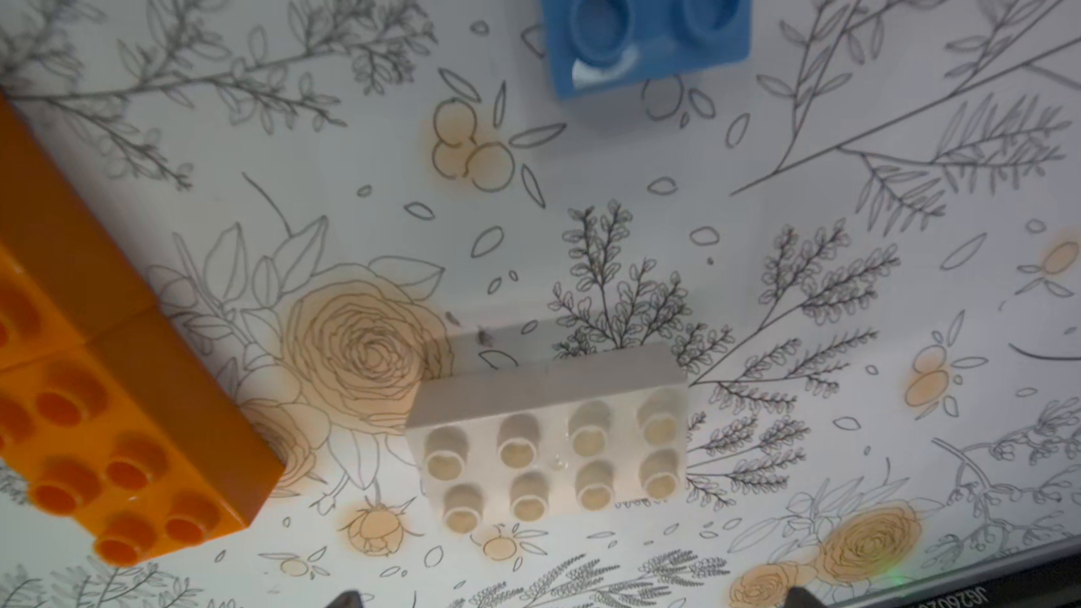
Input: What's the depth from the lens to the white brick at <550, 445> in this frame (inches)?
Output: Approximately 3.9 inches.
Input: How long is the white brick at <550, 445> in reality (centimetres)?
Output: Looks like 6.1 centimetres.
